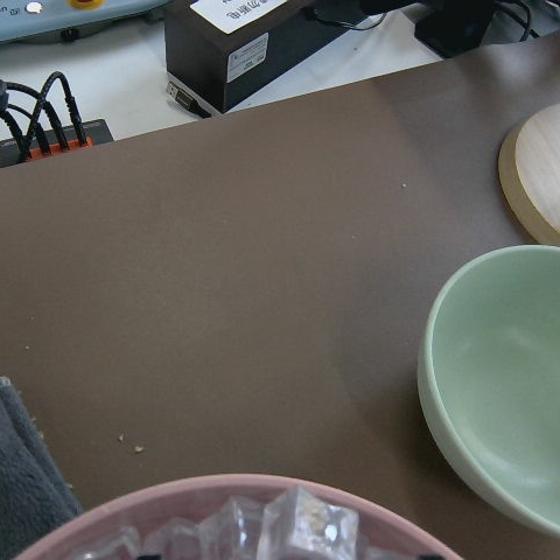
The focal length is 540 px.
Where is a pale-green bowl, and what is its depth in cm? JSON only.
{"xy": [516, 373], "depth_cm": 28.0}
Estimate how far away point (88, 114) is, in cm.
49.2
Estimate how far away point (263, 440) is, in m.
0.26
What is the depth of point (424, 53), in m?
0.57
